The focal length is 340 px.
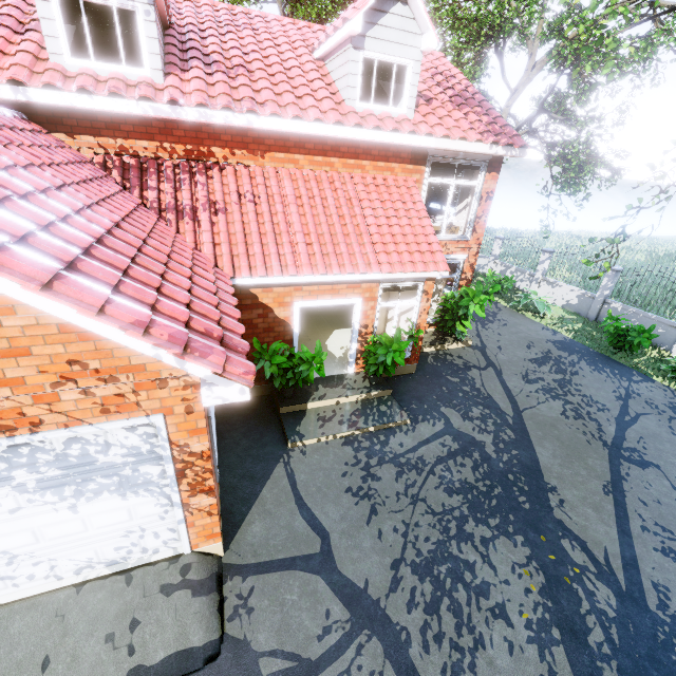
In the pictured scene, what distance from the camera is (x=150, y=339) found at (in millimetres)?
3104

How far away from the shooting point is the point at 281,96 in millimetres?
7984

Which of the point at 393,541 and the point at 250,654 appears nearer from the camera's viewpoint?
the point at 250,654

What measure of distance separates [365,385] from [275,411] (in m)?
2.47

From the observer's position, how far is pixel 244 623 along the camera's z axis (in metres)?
4.50

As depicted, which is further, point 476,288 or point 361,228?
point 476,288

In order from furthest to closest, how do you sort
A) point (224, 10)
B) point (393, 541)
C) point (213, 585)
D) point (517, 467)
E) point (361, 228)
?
point (224, 10)
point (361, 228)
point (517, 467)
point (393, 541)
point (213, 585)

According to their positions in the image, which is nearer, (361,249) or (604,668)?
(604,668)

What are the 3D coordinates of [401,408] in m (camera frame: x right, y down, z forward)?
(1.63, 1.79, 8.60)

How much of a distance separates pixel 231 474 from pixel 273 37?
1182cm

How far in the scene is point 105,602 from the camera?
4.36 m

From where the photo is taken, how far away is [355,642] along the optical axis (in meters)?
4.41

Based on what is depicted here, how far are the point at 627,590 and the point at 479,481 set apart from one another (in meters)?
2.52

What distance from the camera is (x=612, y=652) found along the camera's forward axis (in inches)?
178

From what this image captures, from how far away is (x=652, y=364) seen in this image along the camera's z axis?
12180mm

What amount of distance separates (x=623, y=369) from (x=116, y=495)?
1466 centimetres

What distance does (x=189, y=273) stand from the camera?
205 inches

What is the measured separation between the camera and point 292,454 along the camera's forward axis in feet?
23.5

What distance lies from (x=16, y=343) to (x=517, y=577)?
23.4ft

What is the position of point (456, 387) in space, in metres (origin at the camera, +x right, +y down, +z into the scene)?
(3.49, 1.44, 9.91)

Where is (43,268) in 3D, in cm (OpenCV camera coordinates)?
(-238, -56, 273)

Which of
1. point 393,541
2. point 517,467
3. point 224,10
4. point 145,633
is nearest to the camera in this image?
point 145,633

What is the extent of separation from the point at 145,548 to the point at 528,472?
23.6 feet
